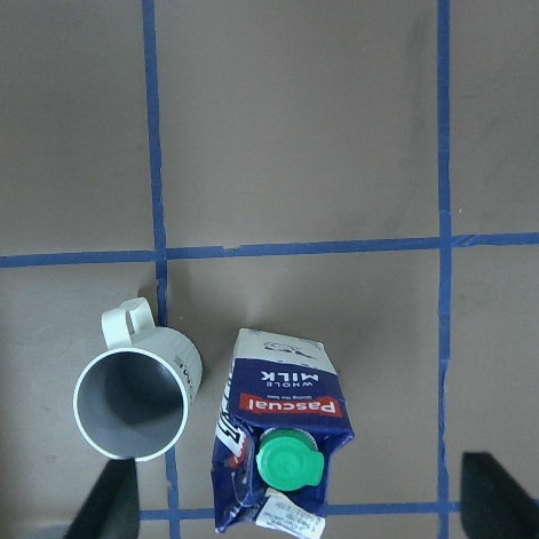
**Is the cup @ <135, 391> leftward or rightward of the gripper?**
Left, I think.

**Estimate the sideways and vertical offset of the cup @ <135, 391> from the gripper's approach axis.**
It's 0.119m left and 0.080m down in the gripper's frame.

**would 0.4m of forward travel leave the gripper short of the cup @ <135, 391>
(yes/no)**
No.

